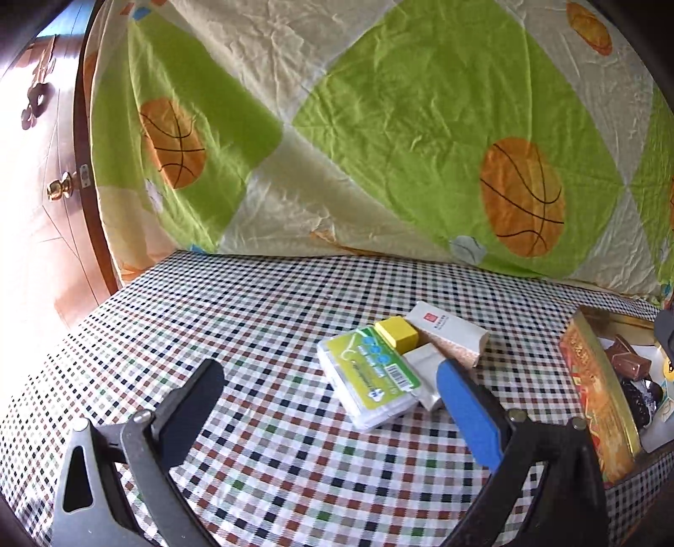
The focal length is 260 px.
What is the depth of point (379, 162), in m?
0.279
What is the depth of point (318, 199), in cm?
33.3
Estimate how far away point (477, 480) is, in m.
0.110
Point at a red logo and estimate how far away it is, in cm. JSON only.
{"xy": [448, 336], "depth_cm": 19.8}
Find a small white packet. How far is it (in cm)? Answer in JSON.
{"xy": [426, 370], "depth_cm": 17.3}
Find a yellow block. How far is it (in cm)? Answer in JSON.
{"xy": [397, 334], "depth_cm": 19.8}
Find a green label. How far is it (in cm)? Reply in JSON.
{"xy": [371, 374], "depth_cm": 16.8}
